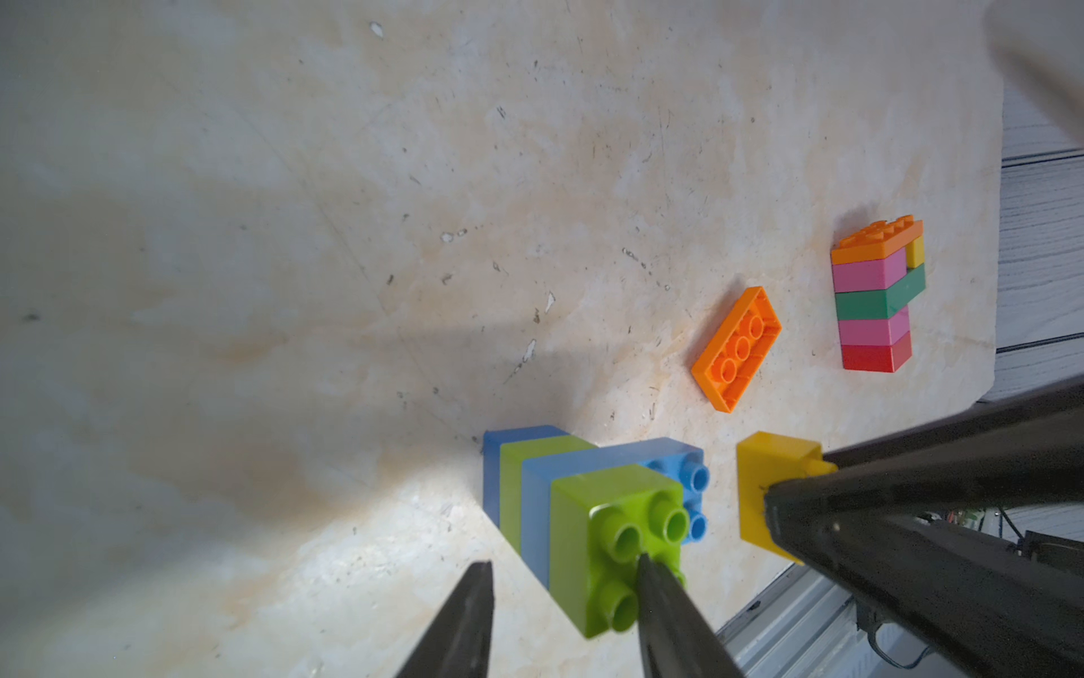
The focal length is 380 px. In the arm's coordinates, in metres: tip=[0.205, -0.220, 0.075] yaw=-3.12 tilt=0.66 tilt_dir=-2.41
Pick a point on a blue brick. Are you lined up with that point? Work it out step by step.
Blue brick: at (494, 439)
Going straight down, the gripper lands at: (555, 575)
Gap right in the image ≈ 0.005 m (as if seen from straight overhead; perspective puts the point's pixel left of the landing spot)
Gap up in the image ≈ 0.020 m
Image right, in the arm's axes = (cos(yaw), sin(yaw)) = (cos(-3.12), sin(-3.12)) = (-1.000, -0.022)
Image up, in the arm's axes = (-sin(yaw), cos(yaw)) = (0.022, -1.000)
Move = gap right · image right + gap up · image up = 0.005 · (-1.000, -0.022) + 0.020 · (0.022, -1.000) = (-0.005, -0.020) m
Target = tip + move = (0.205, -0.220) + (-0.005, -0.020) = (0.200, -0.240) m
Distance to move = √((-0.005)² + (-0.020)²) = 0.021 m
Lined up (within 0.02 m)? 0.021 ≥ 0.02, so no
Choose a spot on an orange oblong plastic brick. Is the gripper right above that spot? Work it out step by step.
Orange oblong plastic brick: at (728, 363)
Going straight down, the gripper lands at: (555, 575)
Gap right in the image ≈ 0.141 m
Gap up in the image ≈ 0.041 m
Image right, in the arm's axes = (cos(yaw), sin(yaw)) = (cos(-3.12), sin(-3.12)) = (-1.000, -0.022)
Image up, in the arm's axes = (-sin(yaw), cos(yaw)) = (0.022, -1.000)
Move = gap right · image right + gap up · image up = 0.141 · (-1.000, -0.022) + 0.041 · (0.022, -1.000) = (-0.140, -0.044) m
Target = tip + move = (0.205, -0.220) + (-0.140, -0.044) = (0.065, -0.264) m
Distance to move = √((-0.140)² + (-0.044)²) = 0.147 m
Lined up (within 0.02 m)? 0.147 ≥ 0.02, so no
